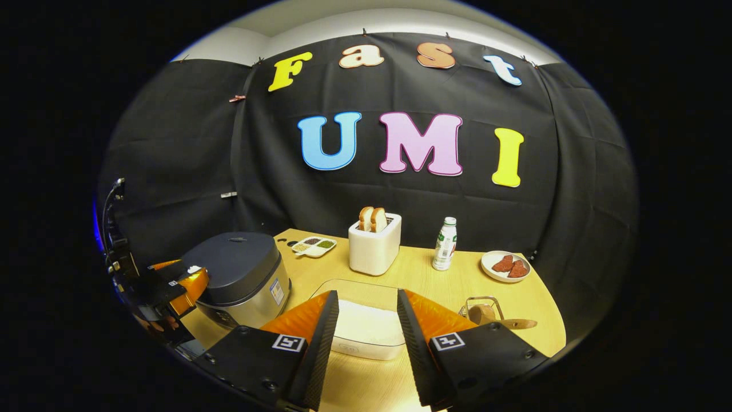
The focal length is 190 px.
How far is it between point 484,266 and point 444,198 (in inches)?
14.91

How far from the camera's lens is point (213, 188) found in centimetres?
76.7

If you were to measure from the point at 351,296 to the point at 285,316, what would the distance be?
40.5cm

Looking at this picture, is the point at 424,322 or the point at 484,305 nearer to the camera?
the point at 424,322

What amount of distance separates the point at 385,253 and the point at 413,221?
0.33 m

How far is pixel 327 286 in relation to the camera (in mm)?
487

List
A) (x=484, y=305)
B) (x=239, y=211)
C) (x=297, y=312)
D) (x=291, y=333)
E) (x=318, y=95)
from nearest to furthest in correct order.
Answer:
(x=291, y=333) < (x=297, y=312) < (x=484, y=305) < (x=318, y=95) < (x=239, y=211)

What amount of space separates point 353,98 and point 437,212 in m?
0.73

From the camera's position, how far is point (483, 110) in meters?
0.60

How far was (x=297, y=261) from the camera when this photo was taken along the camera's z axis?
0.62m

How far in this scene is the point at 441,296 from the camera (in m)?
0.44

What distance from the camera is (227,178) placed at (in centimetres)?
77.7

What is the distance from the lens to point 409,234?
83.9cm

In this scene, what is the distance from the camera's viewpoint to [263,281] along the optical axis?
268mm

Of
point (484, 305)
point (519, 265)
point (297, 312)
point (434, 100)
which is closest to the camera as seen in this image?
point (297, 312)

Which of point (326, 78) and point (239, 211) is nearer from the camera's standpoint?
point (326, 78)

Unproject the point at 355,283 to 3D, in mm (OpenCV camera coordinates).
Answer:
(-39, 249, 512)

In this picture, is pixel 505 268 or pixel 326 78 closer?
pixel 505 268

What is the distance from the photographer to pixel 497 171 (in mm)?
661

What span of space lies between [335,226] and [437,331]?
0.87 m

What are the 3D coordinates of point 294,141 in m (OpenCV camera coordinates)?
(-0.377, -0.401, 0.818)

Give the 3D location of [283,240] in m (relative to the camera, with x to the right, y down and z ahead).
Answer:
(-0.401, 0.158, 0.791)

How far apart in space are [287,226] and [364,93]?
2.887 ft
